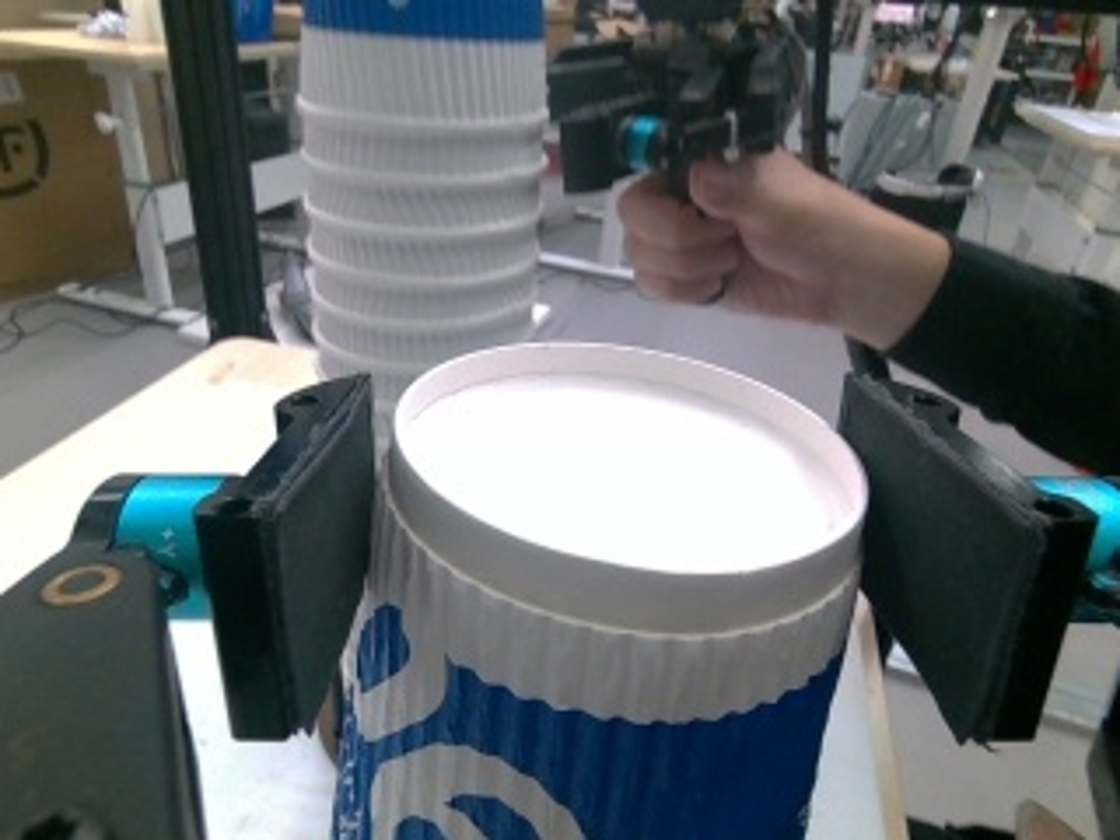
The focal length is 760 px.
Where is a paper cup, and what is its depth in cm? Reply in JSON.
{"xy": [593, 659], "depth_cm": 7.3}
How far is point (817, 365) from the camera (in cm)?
231.4
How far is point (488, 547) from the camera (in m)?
0.075
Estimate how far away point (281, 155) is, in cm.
245.1
